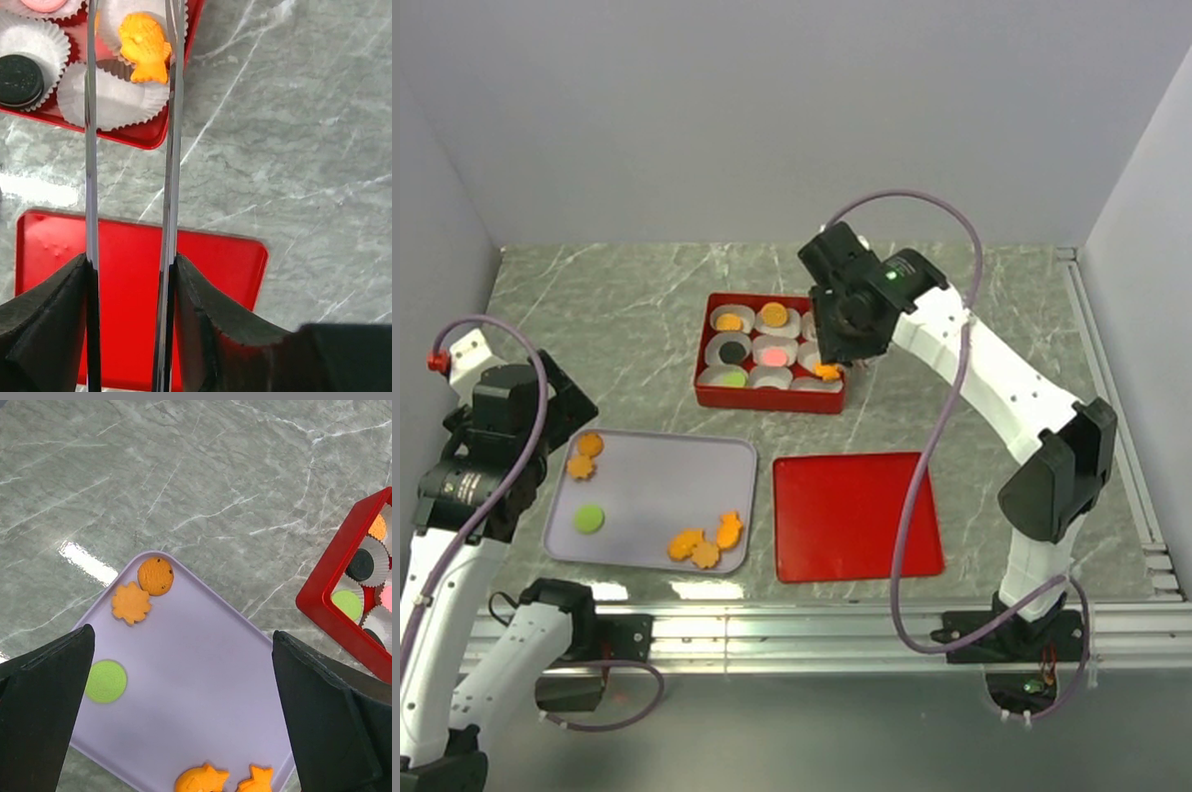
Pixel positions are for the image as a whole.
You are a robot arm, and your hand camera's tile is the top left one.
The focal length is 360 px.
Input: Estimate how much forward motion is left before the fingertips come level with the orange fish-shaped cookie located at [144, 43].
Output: 8 inches
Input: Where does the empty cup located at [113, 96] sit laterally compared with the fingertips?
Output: left 1 inch
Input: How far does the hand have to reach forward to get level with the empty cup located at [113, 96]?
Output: 8 inches
